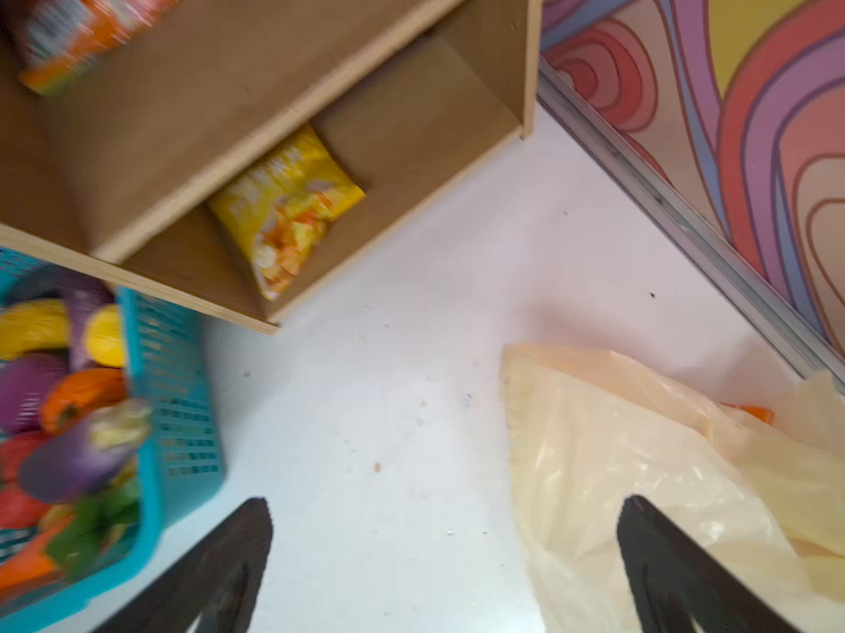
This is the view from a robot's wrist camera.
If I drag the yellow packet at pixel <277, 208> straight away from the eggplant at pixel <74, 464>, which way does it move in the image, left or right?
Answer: right
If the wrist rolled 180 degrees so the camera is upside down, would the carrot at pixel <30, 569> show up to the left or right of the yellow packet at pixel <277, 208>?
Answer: right
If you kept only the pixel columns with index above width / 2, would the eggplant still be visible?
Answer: no
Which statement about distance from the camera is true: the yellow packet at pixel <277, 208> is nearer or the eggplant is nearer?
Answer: the eggplant is nearer
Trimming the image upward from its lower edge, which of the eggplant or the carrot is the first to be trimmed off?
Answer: the carrot
